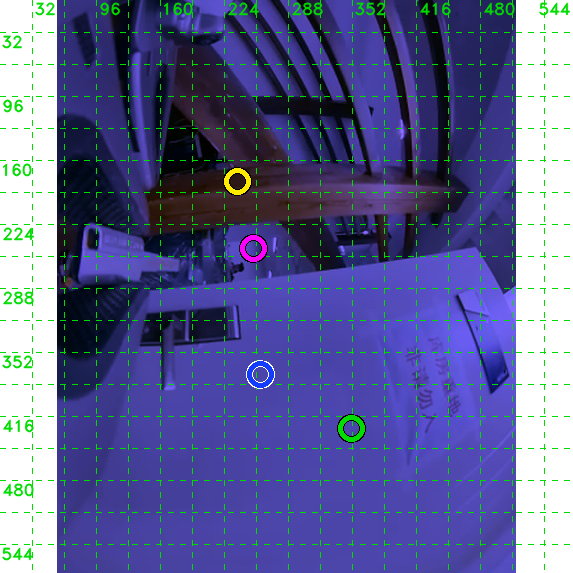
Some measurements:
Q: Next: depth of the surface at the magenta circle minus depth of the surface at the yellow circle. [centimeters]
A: 321.9 cm.
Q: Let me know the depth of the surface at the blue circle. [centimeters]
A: 34.8 cm.
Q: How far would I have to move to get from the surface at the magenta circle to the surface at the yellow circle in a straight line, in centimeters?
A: 328.2 cm.
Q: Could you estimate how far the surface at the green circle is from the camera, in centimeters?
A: 32.7 cm.
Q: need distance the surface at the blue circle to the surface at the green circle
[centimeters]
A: 19.2 cm.
